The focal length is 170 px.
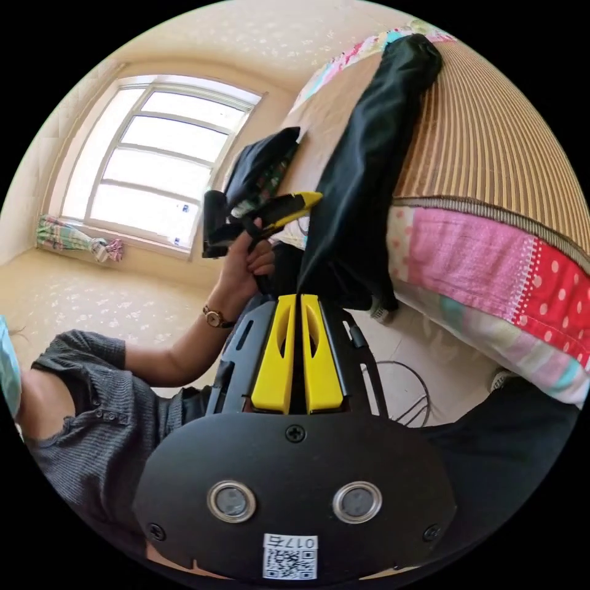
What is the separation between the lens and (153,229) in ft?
4.35

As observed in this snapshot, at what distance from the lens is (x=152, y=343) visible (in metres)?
0.76

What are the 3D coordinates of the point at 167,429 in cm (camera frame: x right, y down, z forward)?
(-22.0, 22.0, 19.5)

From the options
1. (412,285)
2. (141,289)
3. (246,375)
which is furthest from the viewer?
(141,289)

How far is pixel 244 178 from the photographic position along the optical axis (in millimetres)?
436

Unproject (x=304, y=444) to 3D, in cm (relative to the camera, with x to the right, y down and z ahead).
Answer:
(0.3, 4.3, 4.1)

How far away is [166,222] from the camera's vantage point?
4.449 ft

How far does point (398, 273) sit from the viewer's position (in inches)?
6.97

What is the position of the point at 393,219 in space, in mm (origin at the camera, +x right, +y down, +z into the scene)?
(107, -90, 160)

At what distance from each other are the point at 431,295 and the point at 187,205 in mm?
1975

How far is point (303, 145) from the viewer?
432 millimetres

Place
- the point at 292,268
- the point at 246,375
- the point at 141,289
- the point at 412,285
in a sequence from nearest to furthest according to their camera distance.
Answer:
the point at 246,375
the point at 412,285
the point at 292,268
the point at 141,289

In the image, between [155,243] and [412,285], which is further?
[155,243]

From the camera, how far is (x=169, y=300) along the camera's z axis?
1230 millimetres

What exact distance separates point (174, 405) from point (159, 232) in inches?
72.55

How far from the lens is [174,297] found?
1314mm

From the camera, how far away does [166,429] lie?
19.5 cm

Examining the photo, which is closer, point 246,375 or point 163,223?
point 246,375

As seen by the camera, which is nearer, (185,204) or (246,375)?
(246,375)

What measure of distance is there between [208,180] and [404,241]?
1.89 meters

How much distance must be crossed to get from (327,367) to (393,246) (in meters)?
0.16

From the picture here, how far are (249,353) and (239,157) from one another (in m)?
0.91

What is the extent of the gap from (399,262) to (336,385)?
0.17 m
